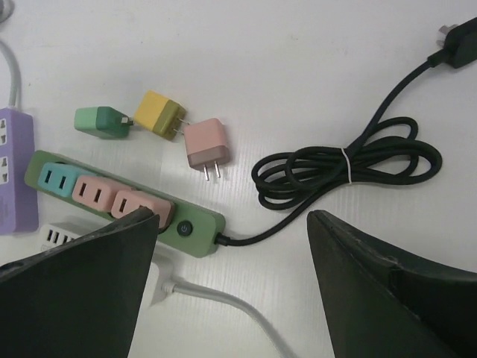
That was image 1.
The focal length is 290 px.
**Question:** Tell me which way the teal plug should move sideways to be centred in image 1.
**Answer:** right

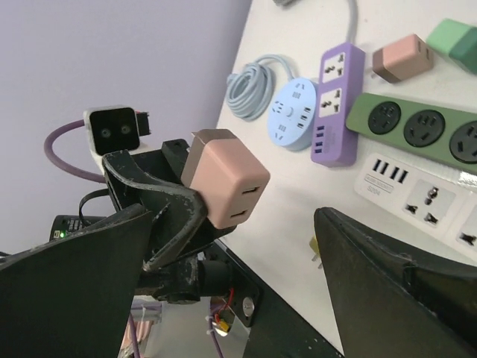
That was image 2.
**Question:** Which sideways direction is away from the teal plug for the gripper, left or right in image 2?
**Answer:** left

